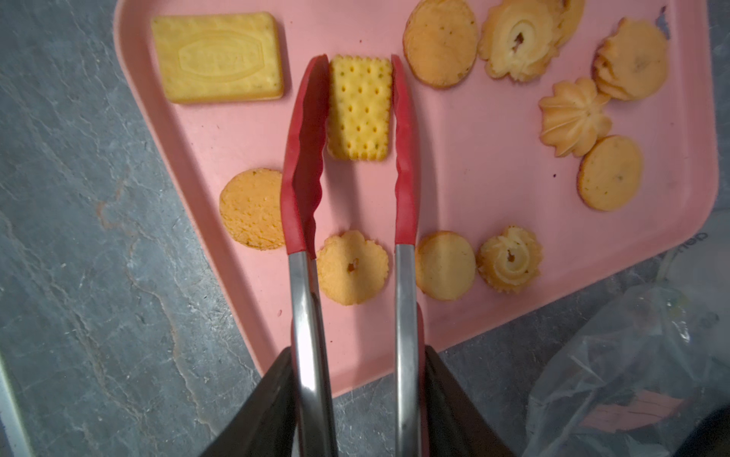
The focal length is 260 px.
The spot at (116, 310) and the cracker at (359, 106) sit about 168 mm from each other.
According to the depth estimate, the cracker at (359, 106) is 125 mm from the camera.
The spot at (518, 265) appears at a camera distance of 161 mm.
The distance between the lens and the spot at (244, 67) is 124 mm.
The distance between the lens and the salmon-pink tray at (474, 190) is 155 mm.
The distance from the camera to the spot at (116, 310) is 142 mm.
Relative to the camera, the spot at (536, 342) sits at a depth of 182 mm.
